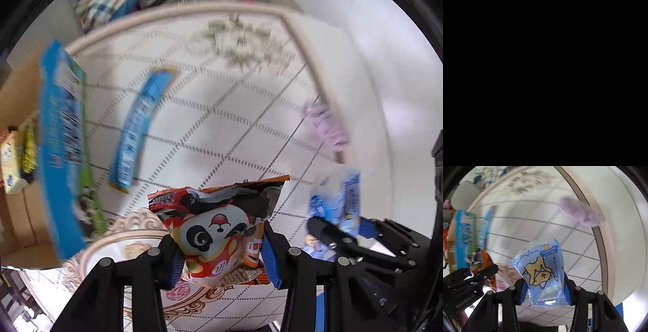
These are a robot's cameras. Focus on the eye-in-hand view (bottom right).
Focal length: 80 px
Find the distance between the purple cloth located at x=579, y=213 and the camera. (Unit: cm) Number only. 18.2
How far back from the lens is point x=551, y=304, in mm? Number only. 98
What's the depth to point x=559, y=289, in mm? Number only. 93
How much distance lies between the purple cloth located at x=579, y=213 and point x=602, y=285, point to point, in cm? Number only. 23.6
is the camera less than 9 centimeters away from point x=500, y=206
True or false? false
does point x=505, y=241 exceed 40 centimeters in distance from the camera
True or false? false
